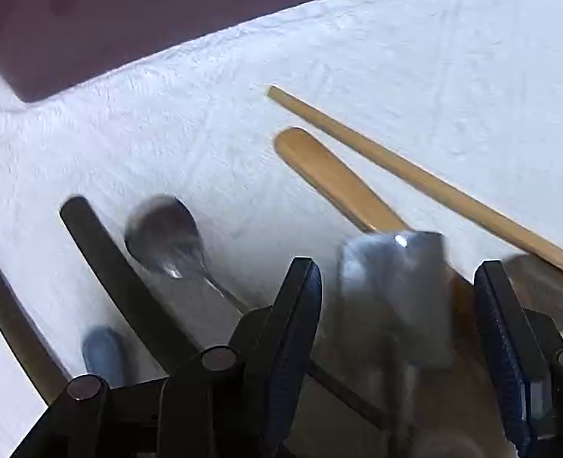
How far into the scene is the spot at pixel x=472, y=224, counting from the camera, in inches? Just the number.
5.7
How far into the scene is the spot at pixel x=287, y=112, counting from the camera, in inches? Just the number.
6.6
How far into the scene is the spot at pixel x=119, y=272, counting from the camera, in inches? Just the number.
6.0
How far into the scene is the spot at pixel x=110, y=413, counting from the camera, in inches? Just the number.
3.0
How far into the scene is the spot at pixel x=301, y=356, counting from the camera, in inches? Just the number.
3.8
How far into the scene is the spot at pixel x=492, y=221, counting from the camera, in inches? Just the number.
5.7
